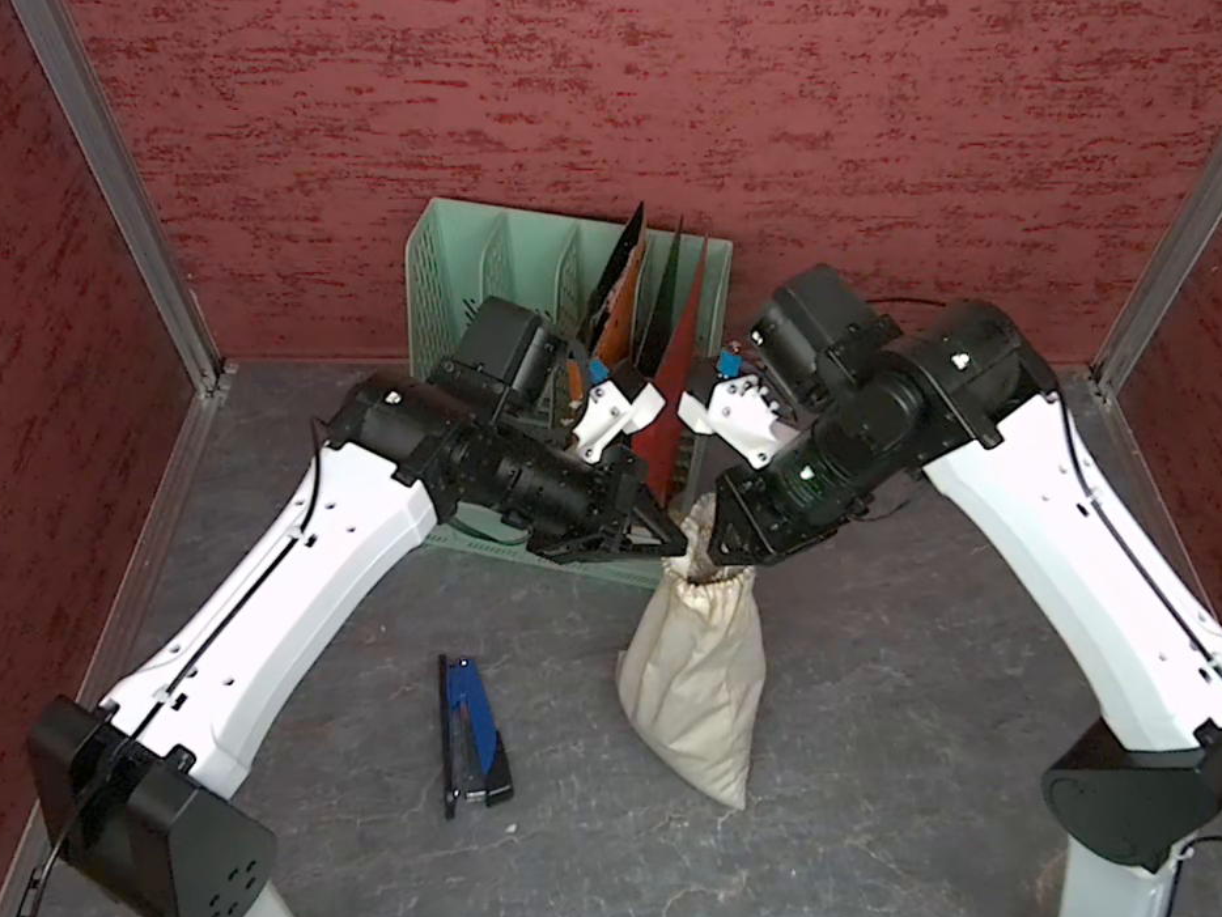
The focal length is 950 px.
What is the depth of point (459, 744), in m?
0.89
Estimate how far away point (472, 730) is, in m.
0.89
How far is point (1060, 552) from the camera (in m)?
0.47
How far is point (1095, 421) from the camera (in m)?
1.21
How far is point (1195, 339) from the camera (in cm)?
110.9
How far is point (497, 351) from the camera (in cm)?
58.5
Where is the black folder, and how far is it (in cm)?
(599, 308), 85.1 cm
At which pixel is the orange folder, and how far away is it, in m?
(622, 304), 0.862 m
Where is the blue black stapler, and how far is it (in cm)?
(475, 767), 87.2 cm
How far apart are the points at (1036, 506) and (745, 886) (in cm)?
51.9
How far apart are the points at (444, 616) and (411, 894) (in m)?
0.28
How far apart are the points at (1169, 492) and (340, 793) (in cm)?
101.9
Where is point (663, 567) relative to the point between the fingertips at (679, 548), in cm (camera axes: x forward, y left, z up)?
-1.8, 1.3, -1.1
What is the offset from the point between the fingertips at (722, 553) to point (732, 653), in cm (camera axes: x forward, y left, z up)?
5.7, -1.4, -8.6
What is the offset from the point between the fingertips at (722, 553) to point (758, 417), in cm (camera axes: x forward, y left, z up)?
-6.3, -1.7, 9.9
